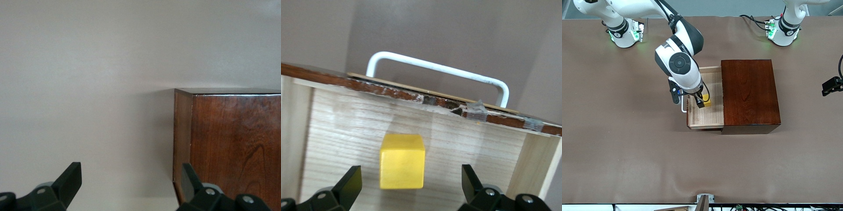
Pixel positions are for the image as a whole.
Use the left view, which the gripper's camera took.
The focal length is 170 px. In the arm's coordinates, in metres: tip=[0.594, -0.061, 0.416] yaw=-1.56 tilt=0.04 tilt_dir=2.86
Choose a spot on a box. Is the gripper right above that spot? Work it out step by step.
Box: pixel (232, 145)
Spot straight below the gripper: (140, 109)
Offset right in the image ≈ 0.211 m
Offset up in the image ≈ -0.056 m
Image right, in the arm's axes = (cos(yaw), sin(yaw)) = (cos(-1.56), sin(-1.56)) = (0.011, -1.000)
Image up, in the arm's axes = (-sin(yaw), cos(yaw)) = (1.000, 0.011)
Move = offset right × image right + offset up × image up = 0.211 × (0.011, -1.000) + (-0.056) × (1.000, 0.011) = (-0.054, -0.212) m
Target = tip + move = (0.594, -0.061) + (-0.054, -0.212) = (0.540, -0.273) m
Distance to move = √((-0.054)² + (-0.212)²) = 0.219 m
Lined up (within 0.02 m)? 0.219 ≥ 0.02, so no
